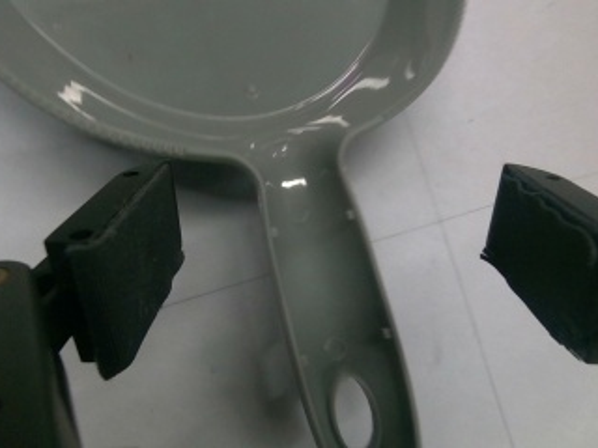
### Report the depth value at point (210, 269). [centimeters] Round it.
About 14 cm.

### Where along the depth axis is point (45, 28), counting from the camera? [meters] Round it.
About 0.13 m.

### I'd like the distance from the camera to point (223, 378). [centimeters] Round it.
About 13 cm.

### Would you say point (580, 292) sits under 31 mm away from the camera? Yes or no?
No.

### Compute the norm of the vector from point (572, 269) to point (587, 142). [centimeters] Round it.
About 14 cm.

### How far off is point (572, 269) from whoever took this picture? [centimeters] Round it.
About 8 cm.

